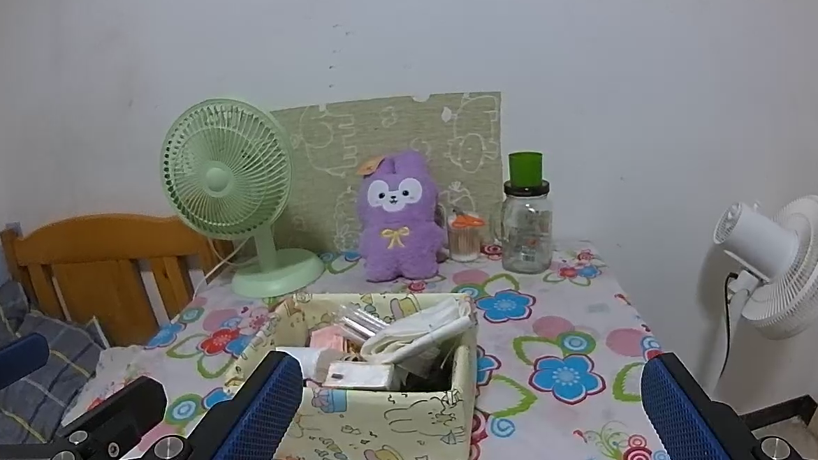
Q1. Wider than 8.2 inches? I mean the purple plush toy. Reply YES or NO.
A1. NO

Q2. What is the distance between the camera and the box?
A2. 11.6 inches

